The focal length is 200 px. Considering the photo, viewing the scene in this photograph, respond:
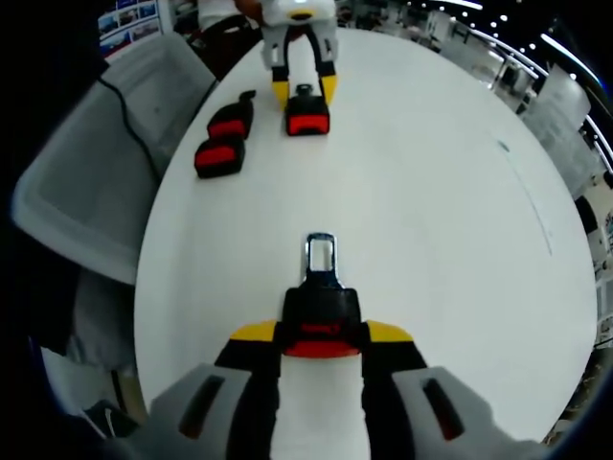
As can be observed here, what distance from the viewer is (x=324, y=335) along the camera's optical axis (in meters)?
0.11

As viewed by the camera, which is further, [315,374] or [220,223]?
[220,223]

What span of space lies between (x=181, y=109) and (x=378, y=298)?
40.3 centimetres

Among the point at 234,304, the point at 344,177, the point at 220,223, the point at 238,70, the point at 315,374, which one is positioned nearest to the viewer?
the point at 315,374

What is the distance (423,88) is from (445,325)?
0.48 metres

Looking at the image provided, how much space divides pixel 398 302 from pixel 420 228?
0.236 feet

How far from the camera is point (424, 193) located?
18.7cm

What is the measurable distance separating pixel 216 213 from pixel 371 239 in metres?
0.14

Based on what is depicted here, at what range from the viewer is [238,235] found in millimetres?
165

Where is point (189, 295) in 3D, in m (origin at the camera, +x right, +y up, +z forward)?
(-0.104, -0.051, 0.141)

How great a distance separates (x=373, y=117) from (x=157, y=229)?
0.30m

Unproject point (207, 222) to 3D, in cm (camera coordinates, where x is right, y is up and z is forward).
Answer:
(-9.8, 1.1, 16.9)

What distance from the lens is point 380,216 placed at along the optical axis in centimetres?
17.4

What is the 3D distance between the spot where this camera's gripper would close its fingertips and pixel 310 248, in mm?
58

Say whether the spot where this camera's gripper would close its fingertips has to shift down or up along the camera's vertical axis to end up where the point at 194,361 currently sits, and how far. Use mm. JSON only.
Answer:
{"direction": "down", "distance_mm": 40}

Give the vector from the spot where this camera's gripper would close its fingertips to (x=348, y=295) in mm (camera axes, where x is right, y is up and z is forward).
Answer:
(18, 22, 0)

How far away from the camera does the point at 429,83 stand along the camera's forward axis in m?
0.35

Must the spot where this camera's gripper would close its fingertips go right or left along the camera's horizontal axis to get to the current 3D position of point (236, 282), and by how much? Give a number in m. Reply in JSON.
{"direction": "left", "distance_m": 0.065}

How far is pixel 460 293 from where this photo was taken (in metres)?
0.14

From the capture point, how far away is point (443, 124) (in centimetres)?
25.7

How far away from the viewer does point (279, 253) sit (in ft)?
0.52

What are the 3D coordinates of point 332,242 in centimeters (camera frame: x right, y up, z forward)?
(1.5, -0.6, 15.1)

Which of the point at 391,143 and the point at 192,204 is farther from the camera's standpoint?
the point at 391,143

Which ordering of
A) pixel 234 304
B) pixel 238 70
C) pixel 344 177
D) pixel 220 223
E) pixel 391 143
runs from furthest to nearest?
pixel 238 70, pixel 391 143, pixel 344 177, pixel 220 223, pixel 234 304

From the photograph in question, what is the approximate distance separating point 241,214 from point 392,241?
0.439 feet

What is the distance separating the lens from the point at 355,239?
0.539 feet
